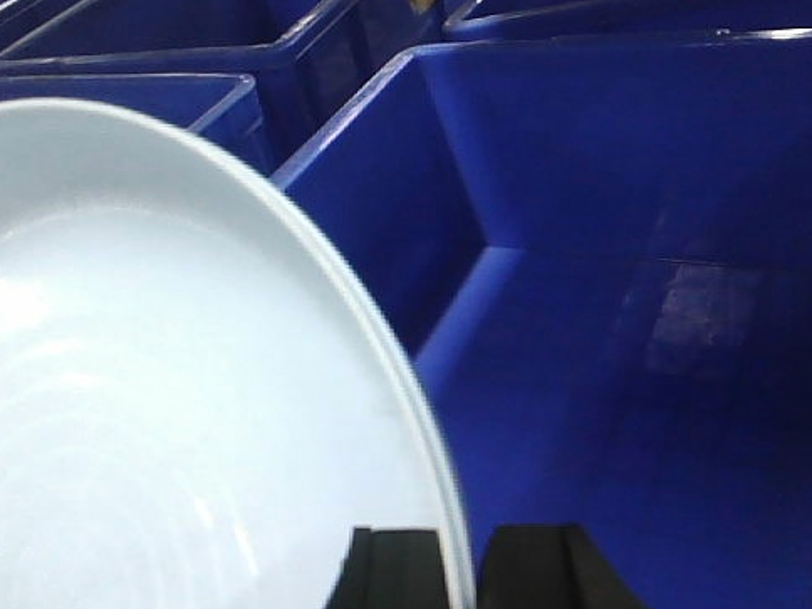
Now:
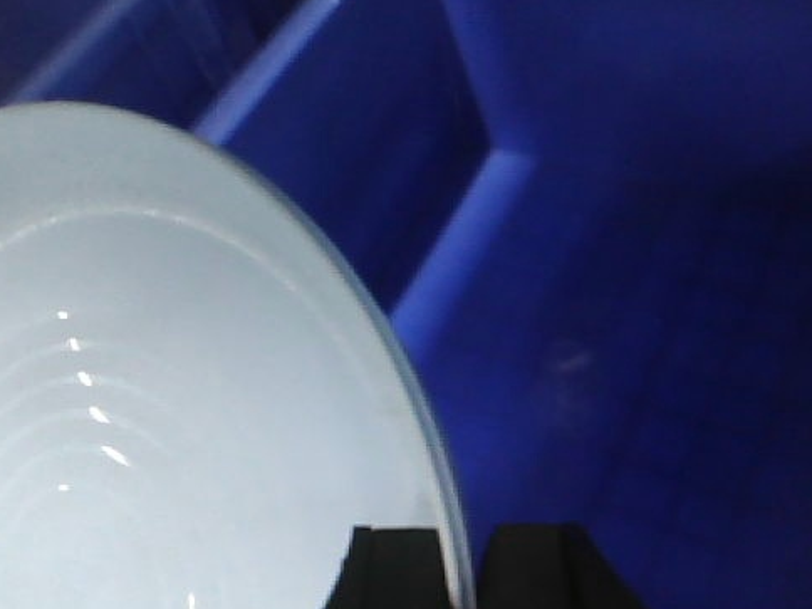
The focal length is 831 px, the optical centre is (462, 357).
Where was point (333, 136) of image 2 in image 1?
[366, 211]
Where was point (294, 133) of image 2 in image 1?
[338, 201]
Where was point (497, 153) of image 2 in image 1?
[489, 249]
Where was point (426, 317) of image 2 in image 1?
[445, 359]
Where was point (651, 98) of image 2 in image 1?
[608, 177]
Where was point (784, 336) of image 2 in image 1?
[737, 339]
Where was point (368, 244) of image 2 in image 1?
[394, 304]
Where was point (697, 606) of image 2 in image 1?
[690, 529]
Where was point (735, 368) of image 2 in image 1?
[701, 364]
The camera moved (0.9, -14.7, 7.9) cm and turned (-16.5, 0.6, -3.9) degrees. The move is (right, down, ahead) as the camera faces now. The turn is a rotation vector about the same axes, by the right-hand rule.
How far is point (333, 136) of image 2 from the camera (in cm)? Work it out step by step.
In image 1: (366, 211)
Lens distortion: small
With the camera's turn undone = (366, 211) rotated by (16.5, -0.6, 3.9) degrees = (367, -64)
Disparity in y = -64 - 136 = -200 px
Pixels from centre = -64 - 357 = -421 px
Depth = (focal length * move down - pixels from centre * move ahead) / disparity = (831 * (-14.7) - (-421) * 7.9) / (-200) = (-12215.7 - (-3325.9)) / (-200) = -8889.8 / (-200) = 44.4 cm
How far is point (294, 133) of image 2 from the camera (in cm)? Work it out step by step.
In image 1: (338, 201)
Lens distortion: small
With the camera's turn undone = (338, 201) rotated by (16.5, -0.6, 3.9) degrees = (336, -79)
Disparity in y = -79 - 133 = -212 px
Pixels from centre = -79 - 357 = -436 px
Depth = (focal length * move down - pixels from centre * move ahead) / disparity = (831 * (-14.7) - (-436) * 7.9) / (-212) = (-12215.7 - (-3444.4)) / (-212) = -8771.3 / (-212) = 41.4 cm
